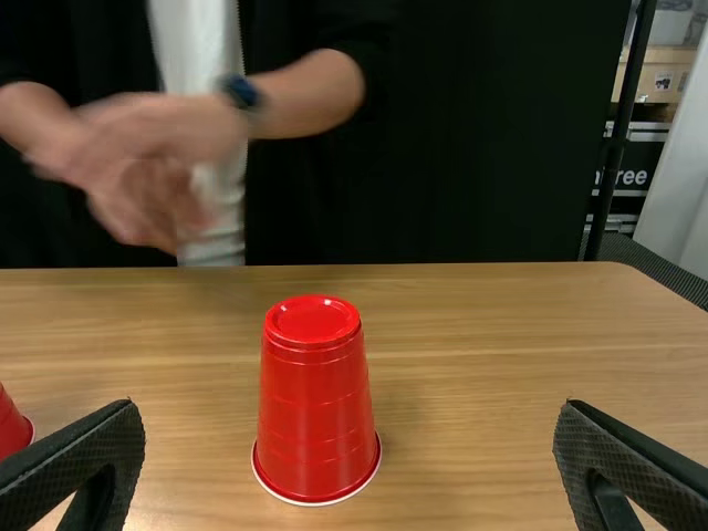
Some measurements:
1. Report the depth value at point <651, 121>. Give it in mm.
Roughly 2003 millimetres
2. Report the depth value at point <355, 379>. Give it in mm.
Roughly 271 millimetres
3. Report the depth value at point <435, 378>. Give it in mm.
Roughly 399 millimetres
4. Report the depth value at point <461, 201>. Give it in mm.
Roughly 818 millimetres
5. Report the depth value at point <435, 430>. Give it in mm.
Roughly 339 millimetres
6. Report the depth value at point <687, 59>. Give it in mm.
Roughly 1890 millimetres
